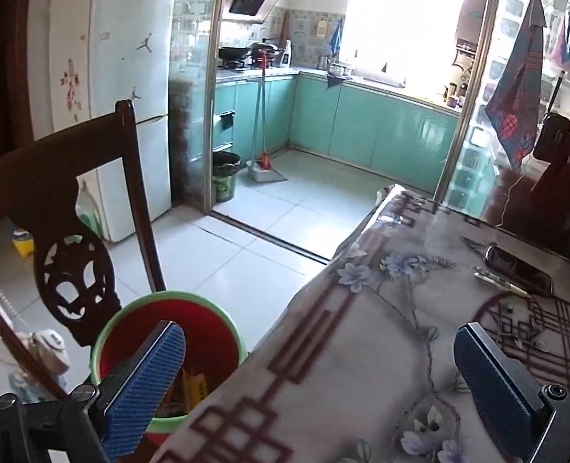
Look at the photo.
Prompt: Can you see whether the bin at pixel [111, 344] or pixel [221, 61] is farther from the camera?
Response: pixel [221, 61]

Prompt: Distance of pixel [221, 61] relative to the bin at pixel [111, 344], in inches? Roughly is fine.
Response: 94in

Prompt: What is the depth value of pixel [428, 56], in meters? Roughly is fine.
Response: 2.45m

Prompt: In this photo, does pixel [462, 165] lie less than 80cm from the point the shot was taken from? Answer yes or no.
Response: no

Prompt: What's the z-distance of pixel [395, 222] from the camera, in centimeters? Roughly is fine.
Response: 64cm

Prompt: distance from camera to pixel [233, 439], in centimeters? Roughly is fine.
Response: 27cm

